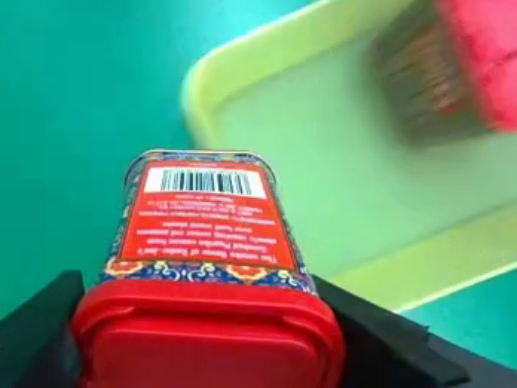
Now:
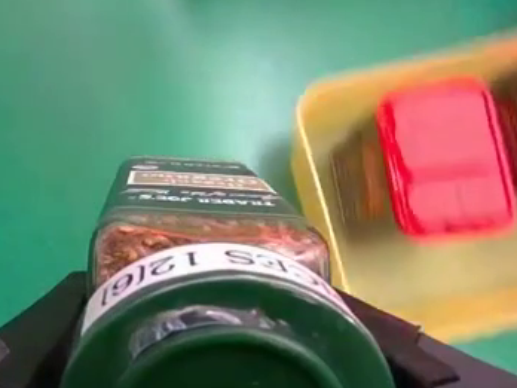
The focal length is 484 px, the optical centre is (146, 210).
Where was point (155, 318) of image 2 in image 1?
moved
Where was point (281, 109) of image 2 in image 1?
[193, 62]
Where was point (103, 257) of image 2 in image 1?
moved
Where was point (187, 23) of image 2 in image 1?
out of view
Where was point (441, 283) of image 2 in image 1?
[383, 233]
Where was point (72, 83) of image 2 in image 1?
out of view
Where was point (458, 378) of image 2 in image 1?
on the gripper
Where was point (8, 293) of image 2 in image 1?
out of view
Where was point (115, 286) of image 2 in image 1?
moved
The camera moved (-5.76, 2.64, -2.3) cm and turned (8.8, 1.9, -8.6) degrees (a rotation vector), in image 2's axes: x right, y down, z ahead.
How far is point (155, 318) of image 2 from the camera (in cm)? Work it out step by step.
Match in image 1: it moved, so can't triangulate
Depth ≈ 6.2 cm
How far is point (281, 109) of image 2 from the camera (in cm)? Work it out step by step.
Match in image 1: (193, 62)
Lens distortion: small
Without the rotation = (193, 62) rotated by (-8.8, -1.9, 8.6) degrees = (191, 147)
Parallax in x = 191 - 281 = -90 px
Pixels from centre = 191 - 146 = 45 px
Depth = (focal length × move right - pixels from centre × move ahead) / parallax = (484 × (-5.76) - 45 × (-2.3)) / (-90) = (-2787.84 - (-103.5)) / (-90) = -2684.34 / (-90) = 29.8 cm
